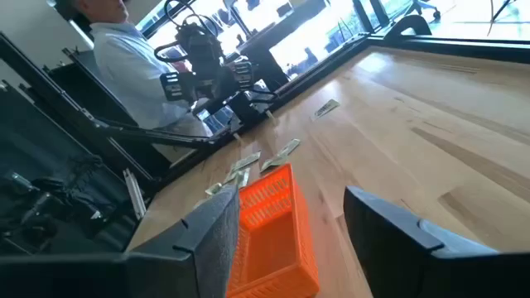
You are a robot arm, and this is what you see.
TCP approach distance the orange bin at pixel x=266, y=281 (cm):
6.8
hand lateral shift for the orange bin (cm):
1.3 left
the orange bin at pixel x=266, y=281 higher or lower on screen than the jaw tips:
lower
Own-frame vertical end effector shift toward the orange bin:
down
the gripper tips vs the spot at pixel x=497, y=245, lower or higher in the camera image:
higher
